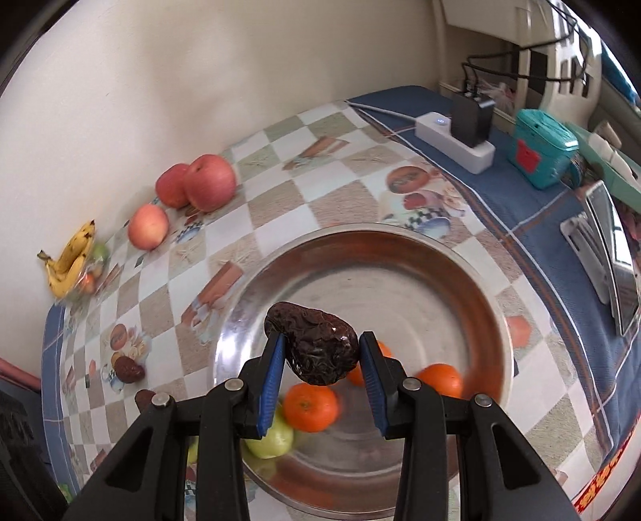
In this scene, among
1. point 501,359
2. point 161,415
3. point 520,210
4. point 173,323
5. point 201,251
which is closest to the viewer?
point 161,415

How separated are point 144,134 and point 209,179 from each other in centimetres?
21.5

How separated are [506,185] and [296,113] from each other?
37.0 cm

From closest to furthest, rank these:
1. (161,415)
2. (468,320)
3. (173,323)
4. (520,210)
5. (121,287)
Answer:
1. (161,415)
2. (468,320)
3. (520,210)
4. (173,323)
5. (121,287)

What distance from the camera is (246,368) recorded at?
91 mm

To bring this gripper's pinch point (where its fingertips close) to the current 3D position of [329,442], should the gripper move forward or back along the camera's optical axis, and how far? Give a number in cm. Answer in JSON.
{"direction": "forward", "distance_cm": 2.7}

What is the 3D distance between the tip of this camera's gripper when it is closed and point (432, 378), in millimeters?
78

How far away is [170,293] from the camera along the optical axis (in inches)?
10.19

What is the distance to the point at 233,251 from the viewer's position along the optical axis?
0.26 meters

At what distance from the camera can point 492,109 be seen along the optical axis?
17.3 cm

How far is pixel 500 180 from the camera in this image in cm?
22.1

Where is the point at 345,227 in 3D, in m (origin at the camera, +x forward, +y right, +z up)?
(0.204, 0.022, 0.041)

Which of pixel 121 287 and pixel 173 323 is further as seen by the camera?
pixel 121 287

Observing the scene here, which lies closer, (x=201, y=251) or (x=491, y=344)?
(x=491, y=344)

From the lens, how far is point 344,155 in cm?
29.4

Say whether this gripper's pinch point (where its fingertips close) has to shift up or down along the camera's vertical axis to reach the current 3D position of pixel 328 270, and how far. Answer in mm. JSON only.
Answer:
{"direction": "up", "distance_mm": 41}

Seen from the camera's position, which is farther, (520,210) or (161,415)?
(520,210)

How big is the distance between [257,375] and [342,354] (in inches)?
1.62

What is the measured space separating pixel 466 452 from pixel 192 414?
3.60 inches

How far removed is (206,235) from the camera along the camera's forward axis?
0.29 metres

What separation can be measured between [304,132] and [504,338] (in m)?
0.37

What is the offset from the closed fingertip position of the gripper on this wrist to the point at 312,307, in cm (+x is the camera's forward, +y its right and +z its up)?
(8.3, -0.7, 0.9)

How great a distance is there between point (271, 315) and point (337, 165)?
0.728 feet

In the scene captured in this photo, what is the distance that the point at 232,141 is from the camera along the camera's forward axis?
0.38 meters

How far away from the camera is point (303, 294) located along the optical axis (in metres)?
0.22

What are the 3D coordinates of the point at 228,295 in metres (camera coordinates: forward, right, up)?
(0.236, -0.092, -0.021)

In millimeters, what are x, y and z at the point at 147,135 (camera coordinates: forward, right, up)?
(302, -303, 247)
